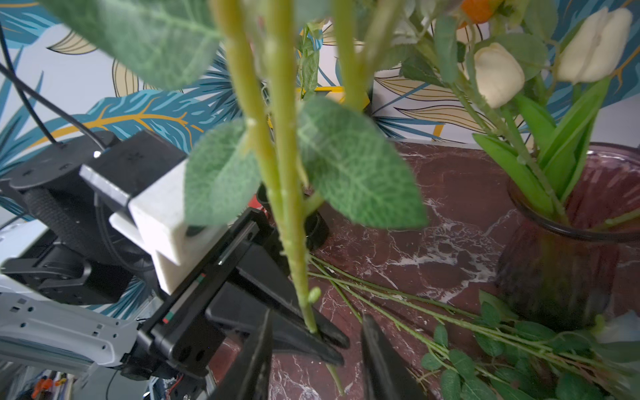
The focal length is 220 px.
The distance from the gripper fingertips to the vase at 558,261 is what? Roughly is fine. approx. 276 mm
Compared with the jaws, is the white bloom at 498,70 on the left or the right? right
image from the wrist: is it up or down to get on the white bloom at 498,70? up
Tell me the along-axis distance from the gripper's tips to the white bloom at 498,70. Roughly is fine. approx. 132 mm
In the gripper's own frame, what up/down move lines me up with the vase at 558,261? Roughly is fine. down by 67 mm
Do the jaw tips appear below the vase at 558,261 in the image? yes
